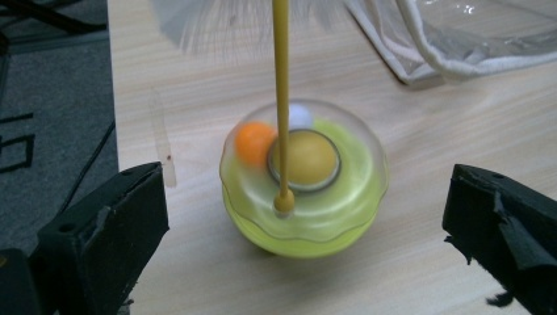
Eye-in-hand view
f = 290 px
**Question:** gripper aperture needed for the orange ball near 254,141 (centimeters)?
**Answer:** ~2.0 centimeters.

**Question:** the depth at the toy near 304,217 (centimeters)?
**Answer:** ~13.1 centimeters.

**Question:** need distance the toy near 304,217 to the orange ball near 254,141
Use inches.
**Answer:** ~1.9 inches.

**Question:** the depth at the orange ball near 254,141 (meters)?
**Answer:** ~0.150 meters.

